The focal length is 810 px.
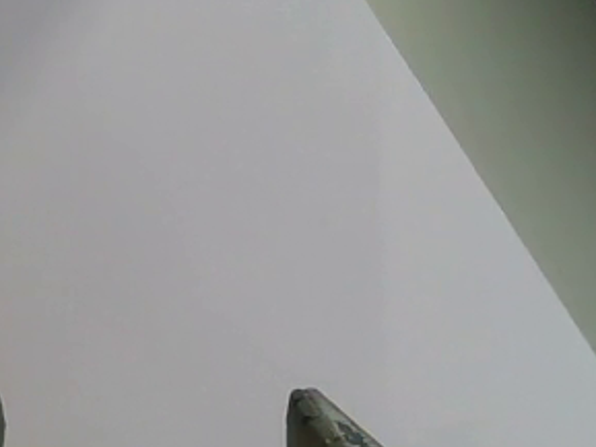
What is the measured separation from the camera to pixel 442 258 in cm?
90.7

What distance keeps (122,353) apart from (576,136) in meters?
1.796

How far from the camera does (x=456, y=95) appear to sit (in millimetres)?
2282

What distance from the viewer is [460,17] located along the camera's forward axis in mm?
2317

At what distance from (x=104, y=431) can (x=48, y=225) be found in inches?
9.05

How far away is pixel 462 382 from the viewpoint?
2.956 ft

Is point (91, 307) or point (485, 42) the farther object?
point (485, 42)

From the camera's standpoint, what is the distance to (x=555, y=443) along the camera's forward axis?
0.913 metres

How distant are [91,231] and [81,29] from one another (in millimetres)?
220

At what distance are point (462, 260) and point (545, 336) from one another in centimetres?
12.5

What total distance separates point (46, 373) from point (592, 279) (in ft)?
5.887

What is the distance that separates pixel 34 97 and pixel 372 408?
1.638 feet

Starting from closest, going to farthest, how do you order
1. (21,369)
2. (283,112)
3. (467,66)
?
(21,369) → (283,112) → (467,66)

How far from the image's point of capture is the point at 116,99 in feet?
2.823

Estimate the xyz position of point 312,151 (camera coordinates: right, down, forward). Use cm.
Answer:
(1.3, -7.7, 89.1)

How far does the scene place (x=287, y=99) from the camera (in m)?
0.889

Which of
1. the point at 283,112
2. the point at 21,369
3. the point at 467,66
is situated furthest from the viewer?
the point at 467,66

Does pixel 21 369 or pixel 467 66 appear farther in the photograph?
pixel 467 66

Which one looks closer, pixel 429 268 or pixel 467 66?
pixel 429 268

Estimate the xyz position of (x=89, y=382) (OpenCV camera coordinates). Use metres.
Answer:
(-0.224, 0.170, 0.833)

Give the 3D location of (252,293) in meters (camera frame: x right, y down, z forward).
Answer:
(-0.051, 0.077, 0.871)

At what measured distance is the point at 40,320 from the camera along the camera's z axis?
82.9 centimetres

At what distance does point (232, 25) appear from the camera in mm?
884
